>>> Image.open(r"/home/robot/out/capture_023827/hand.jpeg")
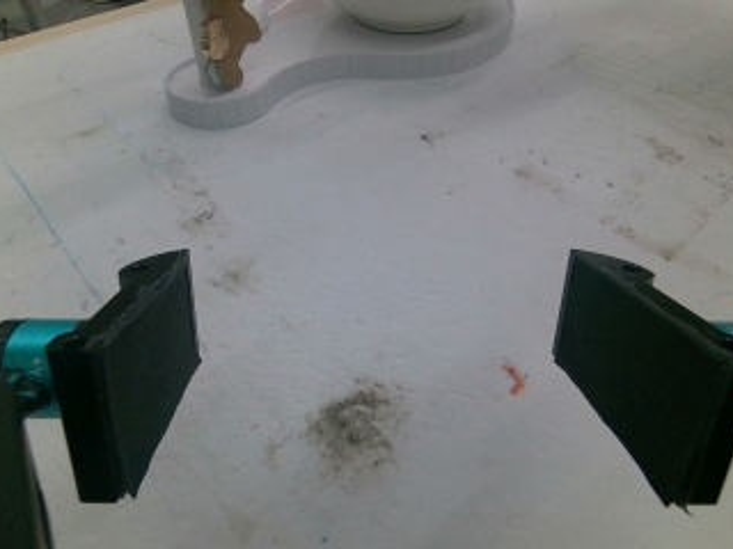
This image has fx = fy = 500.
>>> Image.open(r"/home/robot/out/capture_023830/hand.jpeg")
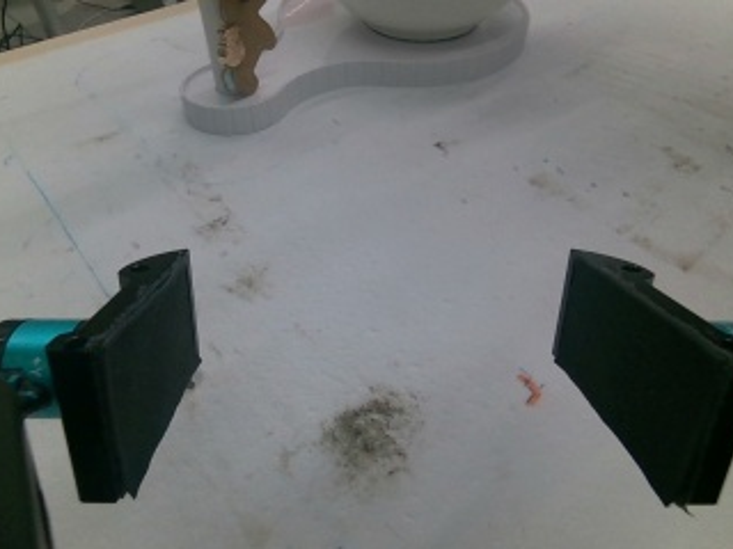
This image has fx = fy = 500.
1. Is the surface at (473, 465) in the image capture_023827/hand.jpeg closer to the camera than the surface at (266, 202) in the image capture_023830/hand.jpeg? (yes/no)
Yes.
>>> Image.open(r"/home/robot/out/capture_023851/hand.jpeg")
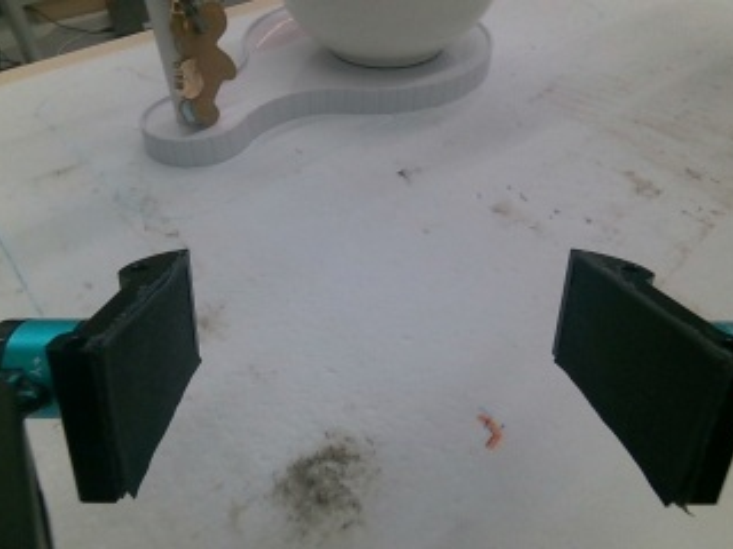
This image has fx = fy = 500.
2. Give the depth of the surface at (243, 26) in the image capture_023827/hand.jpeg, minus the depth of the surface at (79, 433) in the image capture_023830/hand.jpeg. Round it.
18 centimeters.
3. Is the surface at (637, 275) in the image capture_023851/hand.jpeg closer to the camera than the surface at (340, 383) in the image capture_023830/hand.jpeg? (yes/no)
Yes.
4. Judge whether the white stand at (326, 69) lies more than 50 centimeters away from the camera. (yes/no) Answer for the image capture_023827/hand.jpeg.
No.
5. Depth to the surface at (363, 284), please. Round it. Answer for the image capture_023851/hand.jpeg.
20 centimeters.
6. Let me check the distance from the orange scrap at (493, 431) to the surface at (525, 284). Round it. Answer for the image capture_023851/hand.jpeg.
7 centimeters.
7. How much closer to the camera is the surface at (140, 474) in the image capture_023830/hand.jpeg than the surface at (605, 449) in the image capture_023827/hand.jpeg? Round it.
8 centimeters.
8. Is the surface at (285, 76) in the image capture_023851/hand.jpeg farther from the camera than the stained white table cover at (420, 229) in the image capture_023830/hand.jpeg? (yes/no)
Yes.
